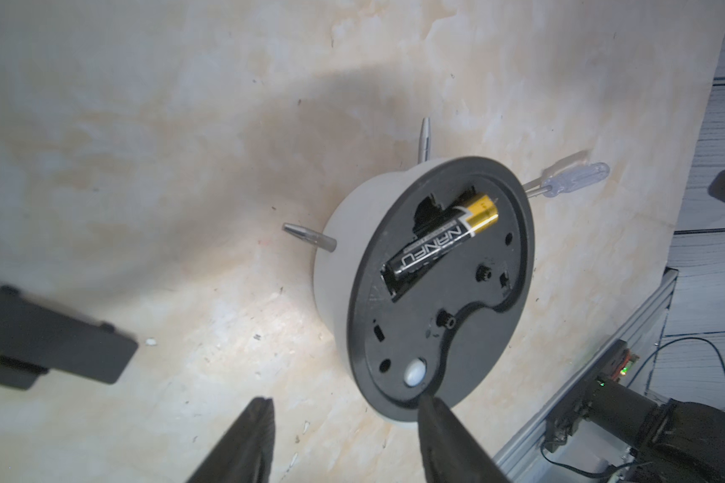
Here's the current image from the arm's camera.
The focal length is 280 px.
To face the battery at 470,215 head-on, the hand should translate 54 millimeters right and 45 millimeters up.
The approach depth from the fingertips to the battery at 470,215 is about 44 millimeters.
